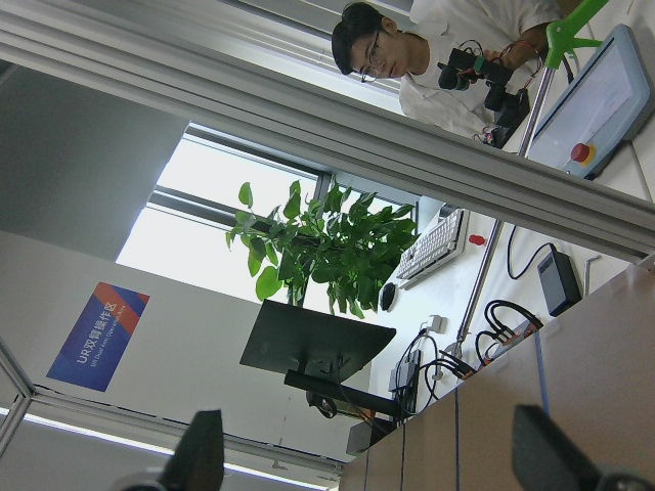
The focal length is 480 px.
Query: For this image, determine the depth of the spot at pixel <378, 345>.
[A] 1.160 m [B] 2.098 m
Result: A
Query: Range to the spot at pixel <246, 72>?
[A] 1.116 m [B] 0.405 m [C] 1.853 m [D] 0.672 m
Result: B
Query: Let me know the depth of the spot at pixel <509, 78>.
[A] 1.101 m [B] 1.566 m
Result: A
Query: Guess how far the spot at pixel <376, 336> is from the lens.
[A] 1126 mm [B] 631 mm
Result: A
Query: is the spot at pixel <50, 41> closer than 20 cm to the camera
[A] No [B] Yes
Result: A
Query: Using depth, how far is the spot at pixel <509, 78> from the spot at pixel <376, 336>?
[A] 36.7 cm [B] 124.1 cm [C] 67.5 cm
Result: C
